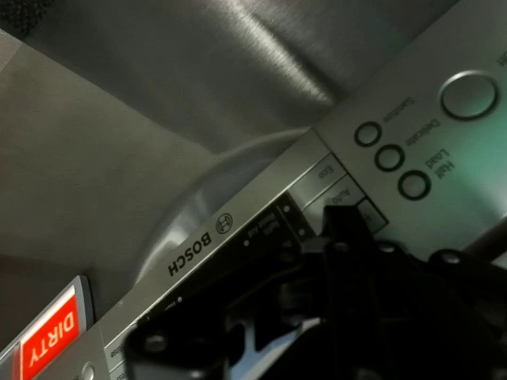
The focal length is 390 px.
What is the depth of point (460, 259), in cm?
11.8
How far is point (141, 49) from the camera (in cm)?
39.1
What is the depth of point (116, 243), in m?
0.296
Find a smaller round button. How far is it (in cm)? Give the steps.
Position in the image: (368, 131)
Endpoints: (355, 134), (381, 134)
Apparent span = 381 - 355 = 26 px
Physical span: about 1.2 cm
Depth = focal length * physical span / apparent span = 390 * 1.2 / 26 = 18.0 cm
